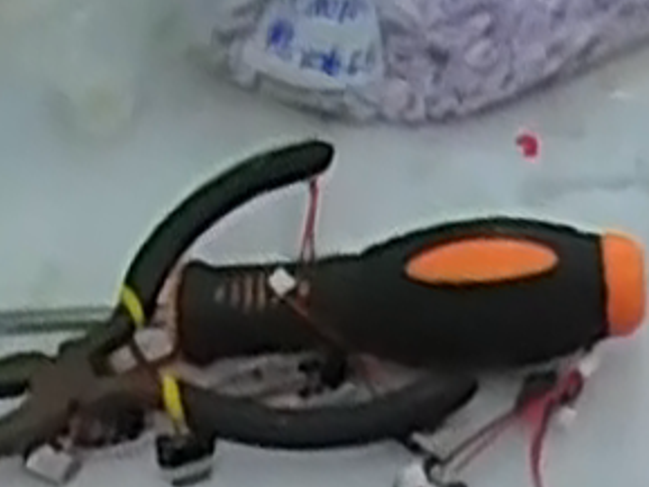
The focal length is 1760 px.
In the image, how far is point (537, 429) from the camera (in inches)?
14.86

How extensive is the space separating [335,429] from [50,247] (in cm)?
10.1

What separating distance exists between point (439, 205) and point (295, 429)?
0.10m

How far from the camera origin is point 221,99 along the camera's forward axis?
0.47m

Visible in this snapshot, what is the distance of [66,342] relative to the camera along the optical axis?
38.8 cm

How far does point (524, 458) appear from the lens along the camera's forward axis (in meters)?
0.37

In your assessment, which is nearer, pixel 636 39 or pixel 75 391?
pixel 75 391

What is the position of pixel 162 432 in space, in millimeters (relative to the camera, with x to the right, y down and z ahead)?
(-34, 40, 383)

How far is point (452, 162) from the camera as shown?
1.509 feet

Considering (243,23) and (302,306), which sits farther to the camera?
(243,23)

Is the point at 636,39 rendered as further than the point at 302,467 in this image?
Yes

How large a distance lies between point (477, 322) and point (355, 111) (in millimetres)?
105

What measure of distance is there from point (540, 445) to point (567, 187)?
94 millimetres

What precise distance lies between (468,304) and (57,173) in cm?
12.9

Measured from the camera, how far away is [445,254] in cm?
37.5

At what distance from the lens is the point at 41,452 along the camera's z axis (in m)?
0.38

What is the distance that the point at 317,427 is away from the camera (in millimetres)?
374

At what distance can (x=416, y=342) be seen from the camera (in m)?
0.39

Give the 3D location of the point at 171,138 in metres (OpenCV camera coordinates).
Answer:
(-0.040, -0.028, 0.468)

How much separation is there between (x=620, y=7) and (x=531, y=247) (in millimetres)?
119

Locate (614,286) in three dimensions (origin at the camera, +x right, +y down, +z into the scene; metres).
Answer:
(0.064, 0.009, 0.385)
